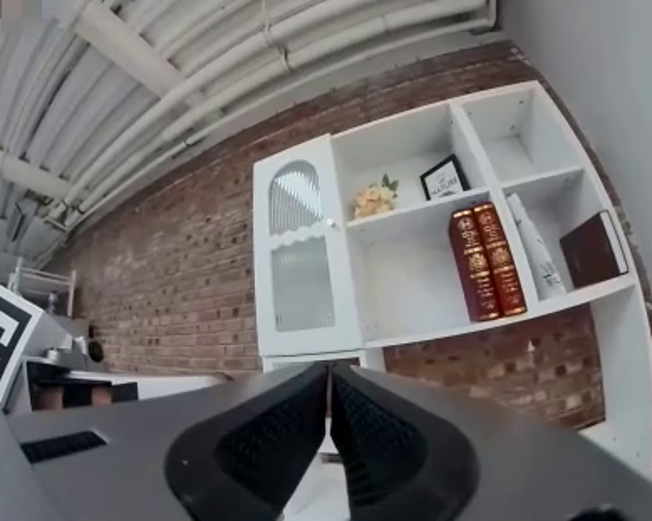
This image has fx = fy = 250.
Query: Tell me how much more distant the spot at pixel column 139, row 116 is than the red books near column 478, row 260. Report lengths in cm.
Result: Roughly 91.9 cm.
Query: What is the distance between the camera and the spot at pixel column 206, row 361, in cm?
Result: Roughly 116.4 cm.
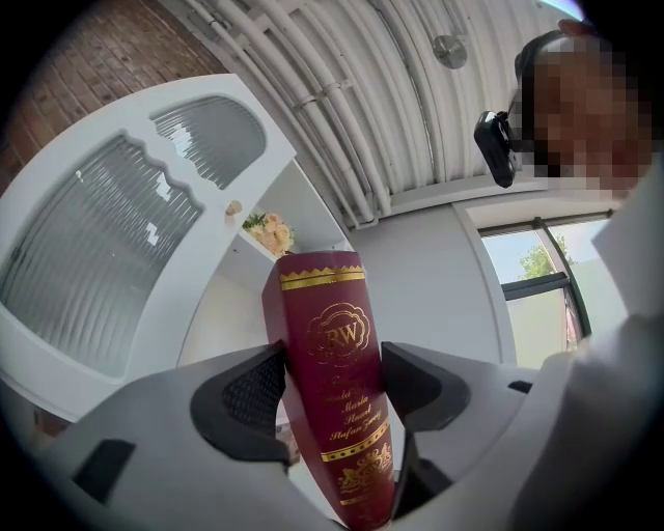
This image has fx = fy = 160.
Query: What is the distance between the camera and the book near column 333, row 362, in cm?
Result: Roughly 6.8 cm.
